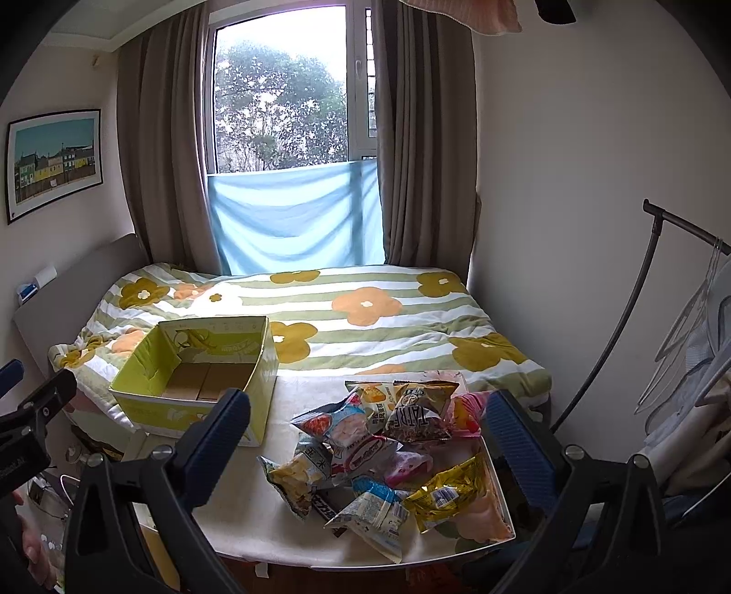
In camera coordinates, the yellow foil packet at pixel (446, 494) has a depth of 0.256 metres.
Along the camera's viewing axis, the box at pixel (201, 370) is 0.519 metres out.
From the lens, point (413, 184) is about 1.245 metres away.
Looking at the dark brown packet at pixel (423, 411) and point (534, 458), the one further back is the dark brown packet at pixel (423, 411).
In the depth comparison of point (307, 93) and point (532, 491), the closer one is point (532, 491).
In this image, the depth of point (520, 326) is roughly 0.929 metres.
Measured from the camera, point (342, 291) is 1.140 metres away.
